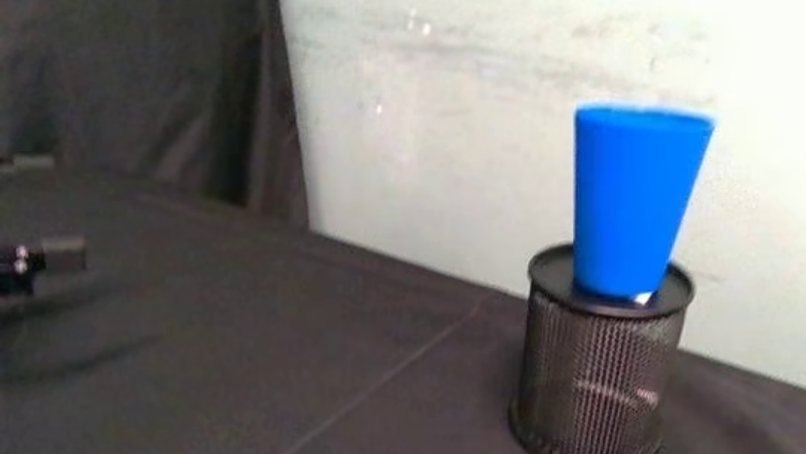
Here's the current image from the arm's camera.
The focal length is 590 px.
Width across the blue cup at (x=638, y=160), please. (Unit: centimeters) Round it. 5 centimeters.
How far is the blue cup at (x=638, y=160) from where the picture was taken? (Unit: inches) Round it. 10 inches.
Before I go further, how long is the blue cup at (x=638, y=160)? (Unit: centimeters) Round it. 10 centimeters.
